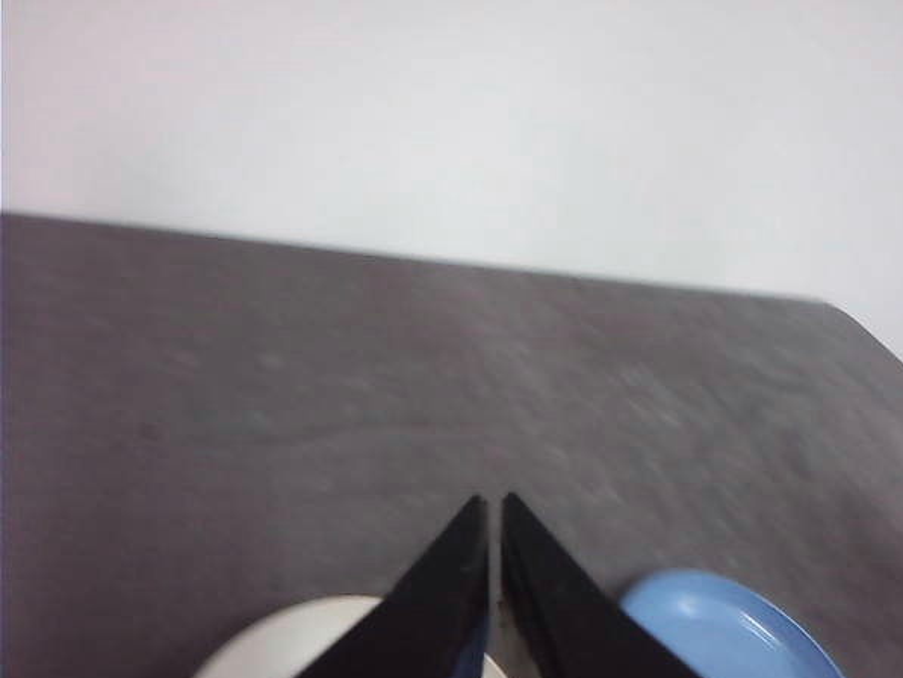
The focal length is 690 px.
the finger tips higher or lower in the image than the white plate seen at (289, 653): Higher.
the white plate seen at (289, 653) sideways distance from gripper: Left: 0.121 meters.
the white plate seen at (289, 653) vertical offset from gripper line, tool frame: Down: 0.235 meters.
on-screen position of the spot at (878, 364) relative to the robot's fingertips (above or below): Above.
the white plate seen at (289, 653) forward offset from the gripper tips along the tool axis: 0.210 meters.
